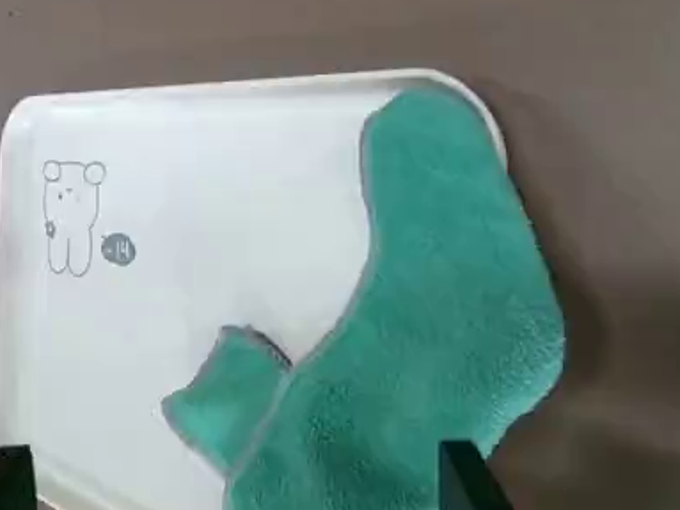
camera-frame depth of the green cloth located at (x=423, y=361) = 21.4 cm
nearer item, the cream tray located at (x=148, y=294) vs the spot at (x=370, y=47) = The spot at (x=370, y=47)
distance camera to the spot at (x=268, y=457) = 25.9 cm
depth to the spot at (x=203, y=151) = 30.5 cm
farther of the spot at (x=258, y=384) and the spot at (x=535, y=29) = The spot at (x=258, y=384)
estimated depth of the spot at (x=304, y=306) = 27.5 cm
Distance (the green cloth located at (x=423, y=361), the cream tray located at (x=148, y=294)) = 16.7 cm
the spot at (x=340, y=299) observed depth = 26.5 cm
